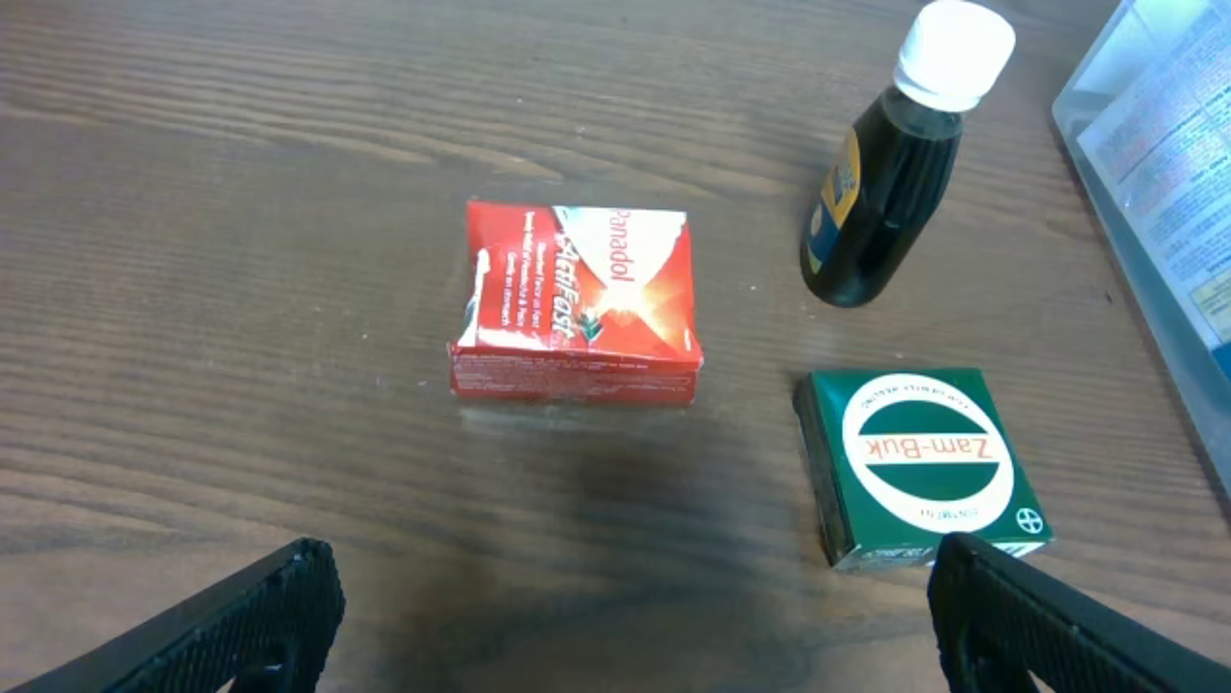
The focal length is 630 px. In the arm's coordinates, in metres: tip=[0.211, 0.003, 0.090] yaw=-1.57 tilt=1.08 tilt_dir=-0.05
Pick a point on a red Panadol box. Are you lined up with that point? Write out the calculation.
Red Panadol box: at (579, 333)
Going straight down, the gripper lands at: (580, 675)
Gap right in the image ≈ -0.006 m
Gap up in the image ≈ 0.098 m
Image right, in the arm's axes = (cos(yaw), sin(yaw)) = (cos(-1.57), sin(-1.57)) = (0.001, -1.000)
Image up, in the arm's axes = (-sin(yaw), cos(yaw)) = (1.000, 0.001)
Move = gap right × image right + gap up × image up = -0.006 × (0.001, -1.000) + 0.098 × (1.000, 0.001) = (0.098, 0.006) m
Target = tip + move = (0.211, 0.003) + (0.098, 0.006) = (0.309, 0.009) m
Length of the move = √(0.098² + 0.006²) = 0.098 m
Lined up (within 0.02 m)? 0.098 ≥ 0.02, so no
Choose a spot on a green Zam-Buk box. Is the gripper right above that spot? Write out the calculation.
Green Zam-Buk box: at (916, 472)
Going straight down, the gripper lands at: (580, 675)
Gap right in the image ≈ 0.103 m
Gap up in the image ≈ 0.056 m
Image right, in the arm's axes = (cos(yaw), sin(yaw)) = (cos(-1.57), sin(-1.57)) = (0.001, -1.000)
Image up, in the arm's axes = (-sin(yaw), cos(yaw)) = (1.000, 0.001)
Move = gap right × image right + gap up × image up = 0.103 × (0.001, -1.000) + 0.056 × (1.000, 0.001) = (0.056, -0.103) m
Target = tip + move = (0.211, 0.003) + (0.056, -0.103) = (0.267, -0.100) m
Length of the move = √(0.056² + (-0.103)²) = 0.117 m
Lined up (within 0.02 m)? 0.117 ≥ 0.02, so no
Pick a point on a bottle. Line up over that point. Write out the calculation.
Bottle: at (887, 181)
Going straight down, the gripper lands at: (580, 675)
Gap right in the image ≈ 0.099 m
Gap up in the image ≈ 0.147 m
Image right, in the arm's axes = (cos(yaw), sin(yaw)) = (cos(-1.57), sin(-1.57)) = (0.001, -1.000)
Image up, in the arm's axes = (-sin(yaw), cos(yaw)) = (1.000, 0.001)
Move = gap right × image right + gap up × image up = 0.099 × (0.001, -1.000) + 0.147 × (1.000, 0.001) = (0.147, -0.099) m
Target = tip + move = (0.211, 0.003) + (0.147, -0.099) = (0.358, -0.096) m
Length of the move = √(0.147² + (-0.099)²) = 0.177 m
Lined up to begin with (within 0.02 m)? 0.177 ≥ 0.02, so no
